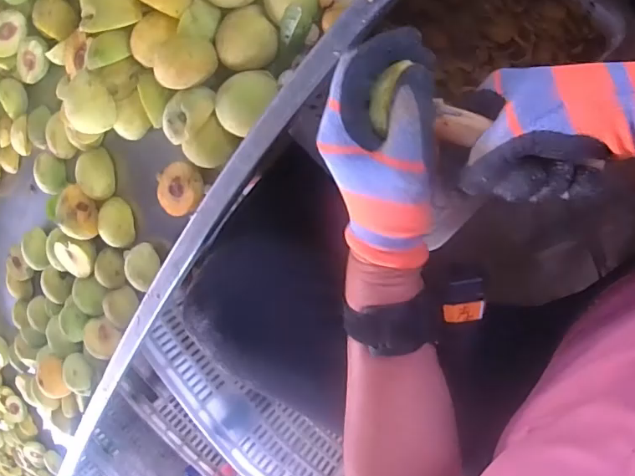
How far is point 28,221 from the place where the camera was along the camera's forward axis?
2.349 feet

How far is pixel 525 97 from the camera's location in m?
0.254

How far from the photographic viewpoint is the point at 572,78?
24.0 centimetres

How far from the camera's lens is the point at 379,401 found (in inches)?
13.92

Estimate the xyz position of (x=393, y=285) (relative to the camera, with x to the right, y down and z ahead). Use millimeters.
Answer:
(50, 31, 336)

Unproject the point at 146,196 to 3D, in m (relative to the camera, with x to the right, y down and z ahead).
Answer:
(-0.207, -0.047, 0.592)

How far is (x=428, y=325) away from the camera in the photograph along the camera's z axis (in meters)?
0.345

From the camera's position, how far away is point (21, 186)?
0.701 meters

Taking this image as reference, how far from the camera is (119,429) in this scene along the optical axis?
3.970ft

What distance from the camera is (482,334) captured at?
352 millimetres

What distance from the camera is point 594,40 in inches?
23.74
